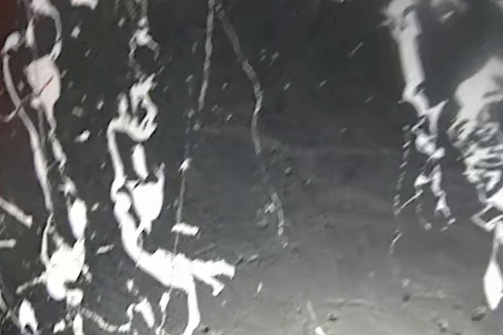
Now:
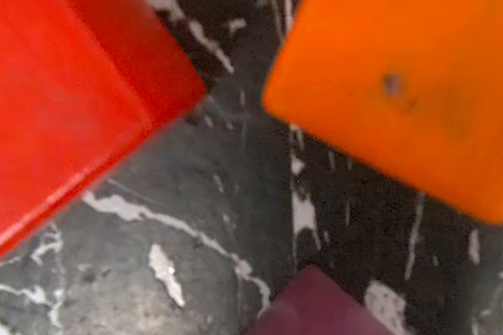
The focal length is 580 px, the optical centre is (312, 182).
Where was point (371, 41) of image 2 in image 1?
out of view
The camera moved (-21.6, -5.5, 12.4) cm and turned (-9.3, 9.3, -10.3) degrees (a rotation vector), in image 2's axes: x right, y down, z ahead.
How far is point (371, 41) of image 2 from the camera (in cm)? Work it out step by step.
Same point in image 1: out of view, so can't triangulate
Depth ≈ 5.9 cm
